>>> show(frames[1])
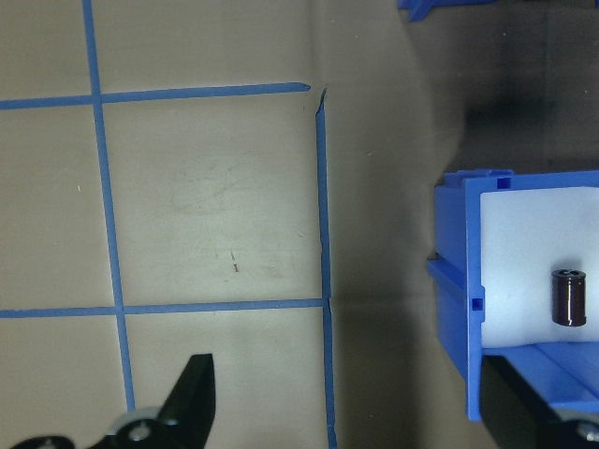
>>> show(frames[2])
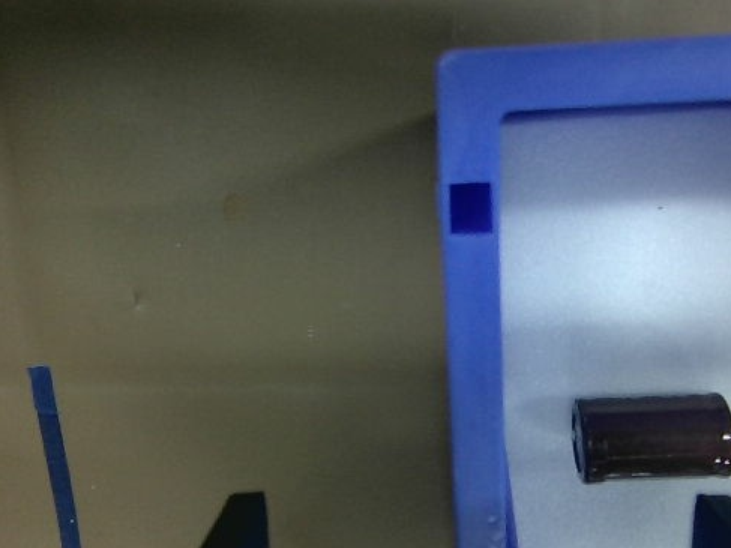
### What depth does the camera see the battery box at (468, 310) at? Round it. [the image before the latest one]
35 cm

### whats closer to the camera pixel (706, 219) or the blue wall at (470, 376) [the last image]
the blue wall at (470, 376)

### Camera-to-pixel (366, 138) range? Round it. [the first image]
47 cm

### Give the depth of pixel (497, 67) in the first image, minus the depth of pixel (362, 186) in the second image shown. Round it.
18 cm

